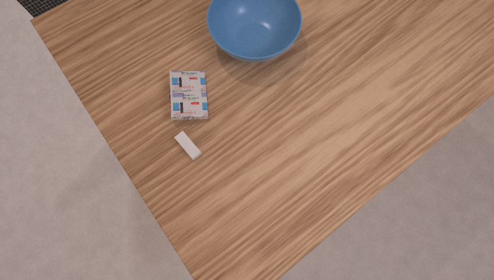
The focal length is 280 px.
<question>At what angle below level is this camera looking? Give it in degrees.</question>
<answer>roughly 72°</answer>
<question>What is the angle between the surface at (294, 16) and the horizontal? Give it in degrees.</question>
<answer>roughly 67°</answer>
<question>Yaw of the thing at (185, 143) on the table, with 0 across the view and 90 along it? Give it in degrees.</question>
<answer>roughly 49°</answer>
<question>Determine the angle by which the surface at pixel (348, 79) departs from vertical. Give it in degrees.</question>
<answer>roughly 90°</answer>
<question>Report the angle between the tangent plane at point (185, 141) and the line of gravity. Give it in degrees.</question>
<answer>roughly 90°</answer>
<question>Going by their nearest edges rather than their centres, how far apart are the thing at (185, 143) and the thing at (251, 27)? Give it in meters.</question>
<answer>roughly 0.17 meters</answer>
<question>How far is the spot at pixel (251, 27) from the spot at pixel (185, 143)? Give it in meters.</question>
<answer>roughly 0.31 meters</answer>
